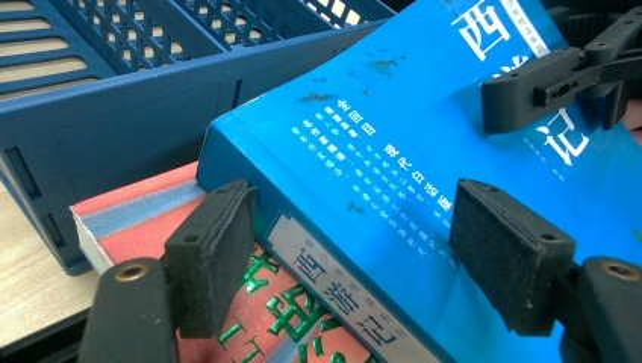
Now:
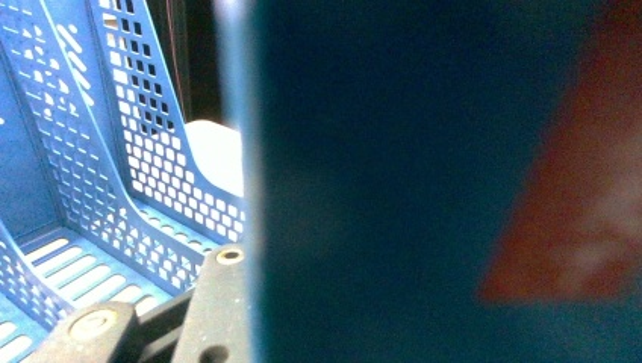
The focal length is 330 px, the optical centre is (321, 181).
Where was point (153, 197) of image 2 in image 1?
out of view
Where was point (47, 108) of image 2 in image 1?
out of view
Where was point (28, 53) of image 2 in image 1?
out of view
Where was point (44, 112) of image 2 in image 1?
out of view
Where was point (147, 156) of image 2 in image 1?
out of view
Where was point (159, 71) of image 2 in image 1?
out of view
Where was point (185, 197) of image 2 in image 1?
out of view
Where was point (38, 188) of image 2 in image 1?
out of view
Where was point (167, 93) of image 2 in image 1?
out of view
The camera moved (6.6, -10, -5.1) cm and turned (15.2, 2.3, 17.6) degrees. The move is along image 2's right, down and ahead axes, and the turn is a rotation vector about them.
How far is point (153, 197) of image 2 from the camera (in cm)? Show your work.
In image 1: out of view, so can't triangulate
Depth ~ 42.2 cm
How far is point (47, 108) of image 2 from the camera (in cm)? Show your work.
In image 1: out of view, so can't triangulate
Depth ~ 29.5 cm
